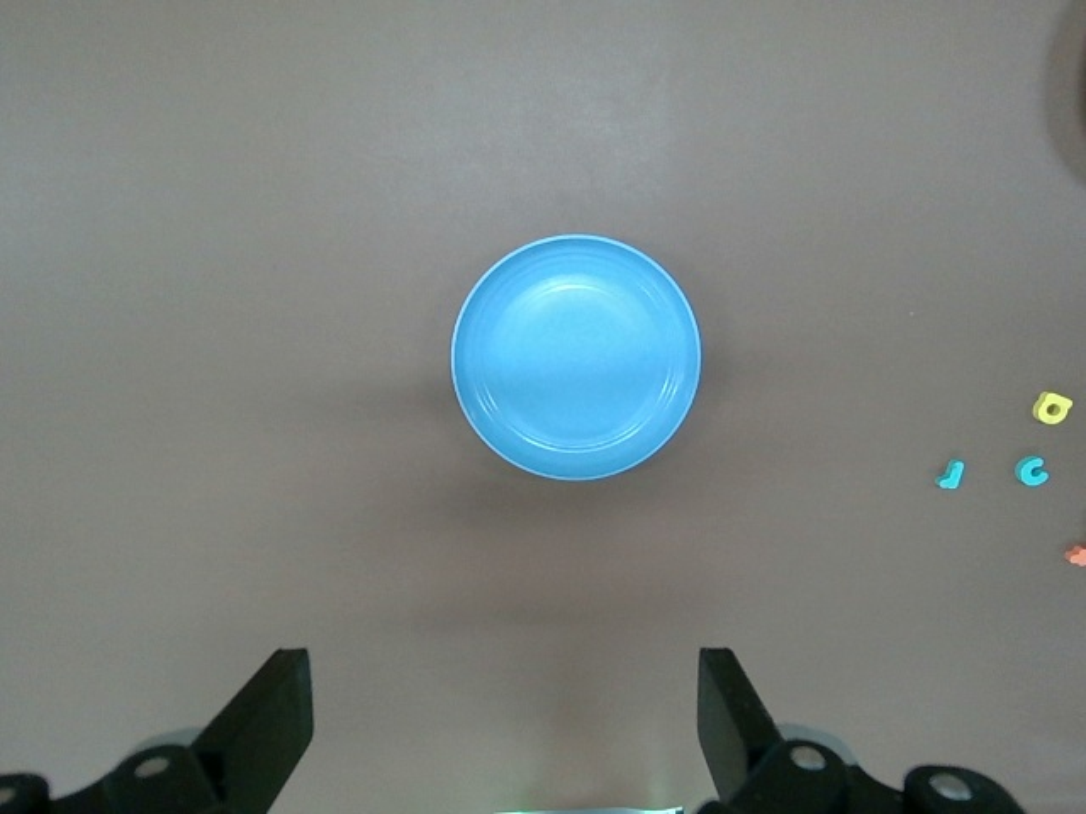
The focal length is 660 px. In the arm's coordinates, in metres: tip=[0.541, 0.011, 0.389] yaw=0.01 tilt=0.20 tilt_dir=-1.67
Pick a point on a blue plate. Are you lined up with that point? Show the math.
Blue plate: at (577, 356)
Going straight down, the gripper lands at: (544, 355)
Gap right in the picture ~ 0.027 m
Gap up in the picture ~ -0.001 m
Picture right, in the arm's axes = (cos(yaw), sin(yaw)) = (cos(0.01), sin(0.01)) = (1.000, 0.010)
Picture up, in the arm's axes = (-sin(yaw), cos(yaw)) = (-0.010, 1.000)
Move = gap right * picture right + gap up * picture up = 0.027 * (1.000, 0.010) + (-0.001) * (-0.010, 1.000) = (0.027, -0.001) m
Goal = tip + move = (0.541, 0.011) + (0.027, -0.001) = (0.568, 0.010) m
Length of the move = sqrt(0.027**2 + (-0.001)**2) = 0.027 m
Lined up (within 0.02 m)? 0.027 >= 0.02, so no
